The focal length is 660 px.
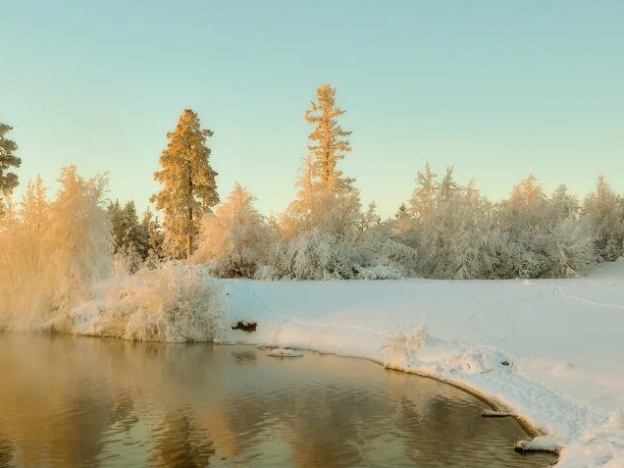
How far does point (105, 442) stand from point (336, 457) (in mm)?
5064

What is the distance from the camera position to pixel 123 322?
32543mm

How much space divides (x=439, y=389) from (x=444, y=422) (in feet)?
13.7

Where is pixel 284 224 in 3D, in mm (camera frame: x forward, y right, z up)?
(43444, -1873, 607)

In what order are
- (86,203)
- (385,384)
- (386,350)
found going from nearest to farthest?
(385,384) → (386,350) → (86,203)

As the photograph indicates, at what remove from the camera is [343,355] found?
27.0 m

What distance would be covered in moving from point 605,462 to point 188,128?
39.9 m

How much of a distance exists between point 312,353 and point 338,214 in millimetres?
17074

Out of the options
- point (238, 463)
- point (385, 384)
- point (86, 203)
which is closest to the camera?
point (238, 463)

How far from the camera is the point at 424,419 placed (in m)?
16.6

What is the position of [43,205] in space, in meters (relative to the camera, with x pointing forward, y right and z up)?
(36.85, -15.24, 1.58)

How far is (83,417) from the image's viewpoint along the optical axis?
53.6ft

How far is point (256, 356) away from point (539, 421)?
13.7m

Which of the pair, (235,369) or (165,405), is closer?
(165,405)

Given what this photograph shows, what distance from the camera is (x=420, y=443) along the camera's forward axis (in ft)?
47.2

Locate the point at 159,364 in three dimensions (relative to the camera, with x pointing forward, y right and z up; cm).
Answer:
(2455, -579, -497)

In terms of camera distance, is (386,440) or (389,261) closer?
(386,440)

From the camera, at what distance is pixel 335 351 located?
1086 inches

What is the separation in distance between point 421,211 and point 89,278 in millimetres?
22131

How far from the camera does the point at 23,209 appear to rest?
36.9m

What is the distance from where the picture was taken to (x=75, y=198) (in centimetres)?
3692

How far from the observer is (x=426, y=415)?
17013 mm

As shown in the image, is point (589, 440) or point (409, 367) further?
point (409, 367)
